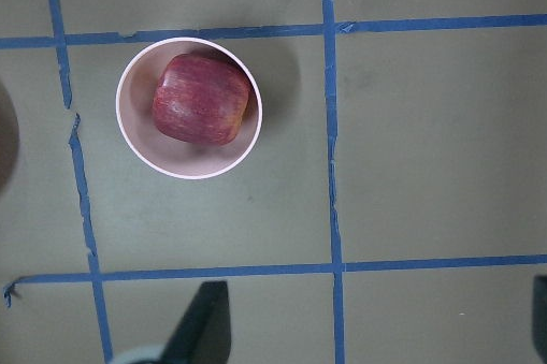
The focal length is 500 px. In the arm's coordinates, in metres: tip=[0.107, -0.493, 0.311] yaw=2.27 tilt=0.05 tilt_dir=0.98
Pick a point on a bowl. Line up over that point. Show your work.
Bowl: pixel (180, 159)
Spot straight below the gripper: (351, 122)
Gap right in the picture ≈ -0.151 m
Gap up in the picture ≈ -0.022 m
Picture right, in the arm's axes = (cos(yaw), sin(yaw)) = (cos(2.27), sin(2.27)) = (-0.644, 0.765)
Picture up, in the arm's axes = (-sin(yaw), cos(yaw)) = (-0.765, -0.644)
Move = gap right * picture right + gap up * picture up = -0.151 * (-0.644, 0.765) + (-0.022) * (-0.765, -0.644) = (0.114, -0.101) m
Goal = tip + move = (0.107, -0.493) + (0.114, -0.101) = (0.221, -0.594) m
Distance to move = sqrt(0.114^2 + (-0.101)^2) = 0.152 m
Already lined up (within 0.02 m)? 0.152 >= 0.02, so no
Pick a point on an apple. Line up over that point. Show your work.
Apple: pixel (203, 92)
Spot straight below the gripper: (351, 122)
Gap right in the picture ≈ -0.119 m
Gap up in the picture ≈ 0.039 m
Picture right, in the arm's axes = (cos(yaw), sin(yaw)) = (cos(2.27), sin(2.27)) = (-0.644, 0.765)
Picture up, in the arm's axes = (-sin(yaw), cos(yaw)) = (-0.765, -0.644)
Move = gap right * picture right + gap up * picture up = -0.119 * (-0.644, 0.765) + 0.039 * (-0.765, -0.644) = (0.047, -0.116) m
Goal = tip + move = (0.107, -0.493) + (0.047, -0.116) = (0.154, -0.609) m
Distance to move = sqrt(0.047^2 + (-0.116)^2) = 0.125 m
Already lined up (within 0.02 m)? 0.125 >= 0.02, so no
